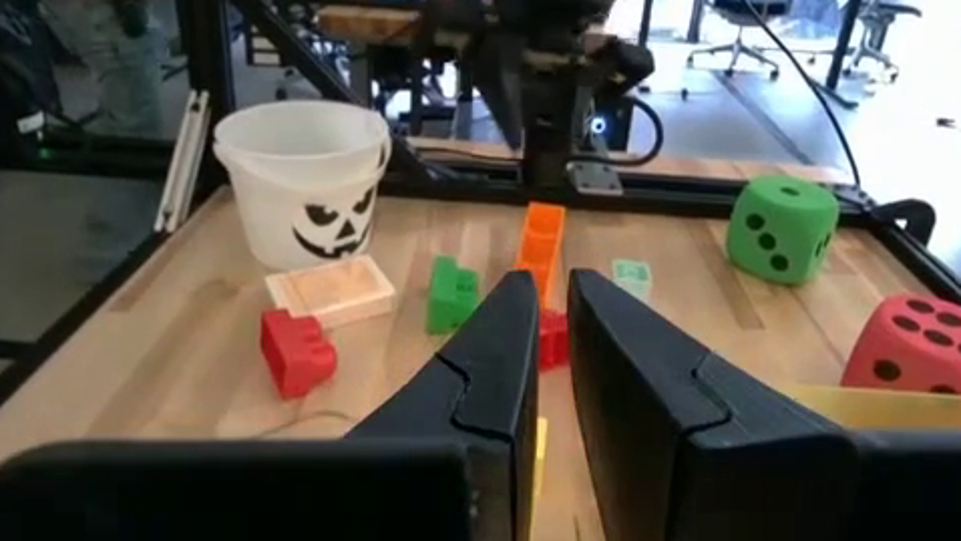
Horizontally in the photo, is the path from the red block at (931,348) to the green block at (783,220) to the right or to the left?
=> left
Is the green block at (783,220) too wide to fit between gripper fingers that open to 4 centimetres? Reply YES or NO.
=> YES
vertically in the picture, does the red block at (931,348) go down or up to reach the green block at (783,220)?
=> up
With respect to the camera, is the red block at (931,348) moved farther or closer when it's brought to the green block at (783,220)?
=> farther
